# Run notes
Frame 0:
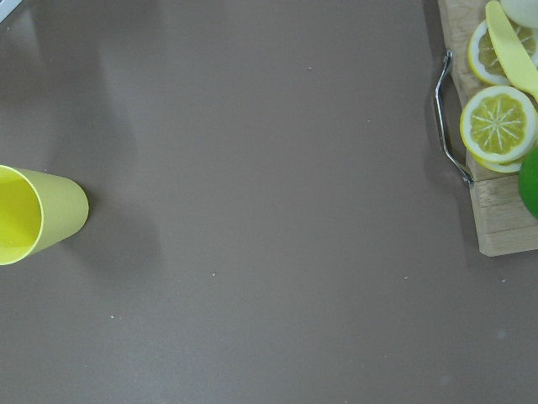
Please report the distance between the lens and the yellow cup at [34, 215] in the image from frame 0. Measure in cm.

36.9 cm.

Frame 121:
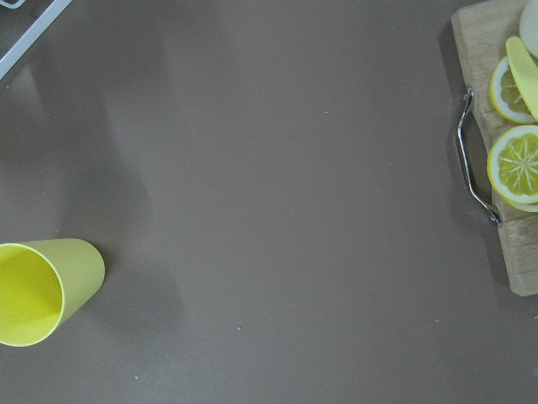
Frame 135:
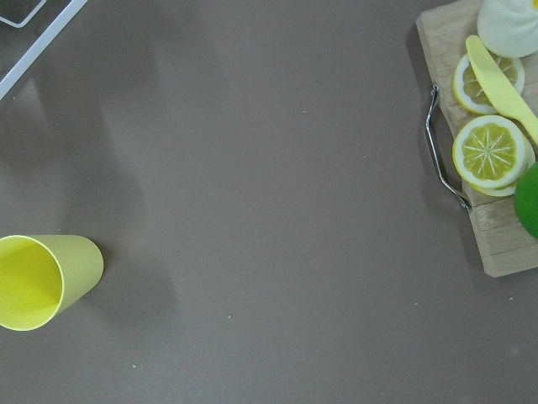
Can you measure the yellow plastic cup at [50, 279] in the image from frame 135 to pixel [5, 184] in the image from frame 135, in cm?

10.8 cm.

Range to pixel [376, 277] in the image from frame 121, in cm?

34.4 cm.

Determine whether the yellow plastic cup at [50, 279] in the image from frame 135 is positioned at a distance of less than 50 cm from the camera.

Yep.

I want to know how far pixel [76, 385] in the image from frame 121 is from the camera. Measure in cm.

37.1 cm.

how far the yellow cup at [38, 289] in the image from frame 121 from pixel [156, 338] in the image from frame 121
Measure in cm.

11.1 cm.

